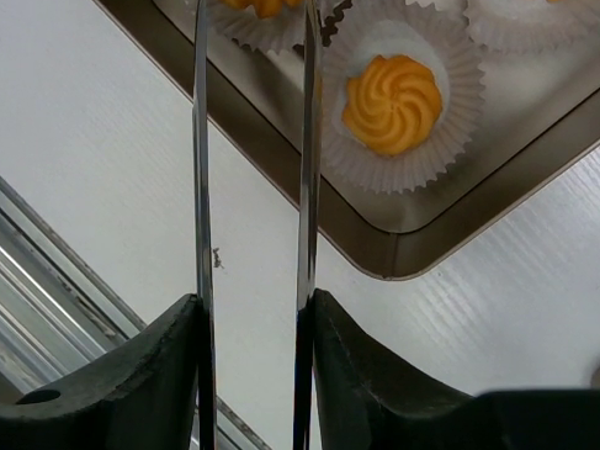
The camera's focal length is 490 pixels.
less depth (the spot at (487, 297) vs the spot at (286, 16)) ... spot at (286, 16)
line length the spot at (513, 155) to the spot at (555, 316) (m) ... 0.08
the spot at (117, 247) depth estimate (m) ... 0.28
far object the spot at (587, 173) vs the spot at (16, 337) ... spot at (16, 337)
point-to-point distance the spot at (117, 247)–the spot at (286, 16) (m) ... 0.17
